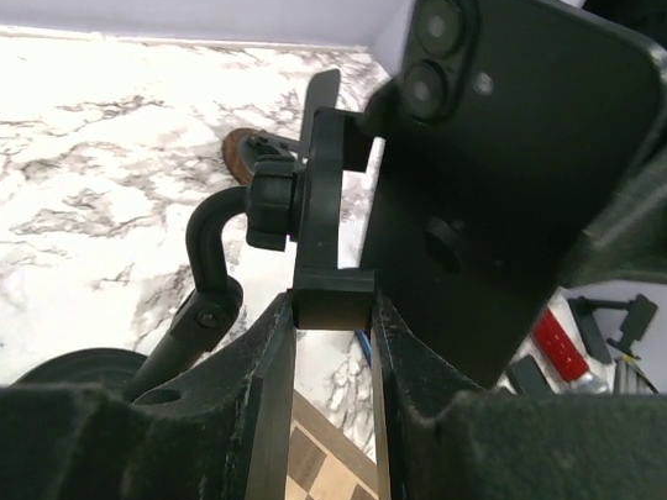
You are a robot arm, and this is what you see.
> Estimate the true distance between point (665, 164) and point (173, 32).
53.6 centimetres
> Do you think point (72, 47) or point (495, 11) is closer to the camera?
point (495, 11)
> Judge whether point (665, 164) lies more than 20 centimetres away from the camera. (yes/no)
no
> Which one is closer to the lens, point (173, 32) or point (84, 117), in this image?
point (84, 117)
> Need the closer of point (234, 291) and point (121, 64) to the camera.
point (234, 291)
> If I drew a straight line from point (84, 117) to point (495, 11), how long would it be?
37.3 centimetres
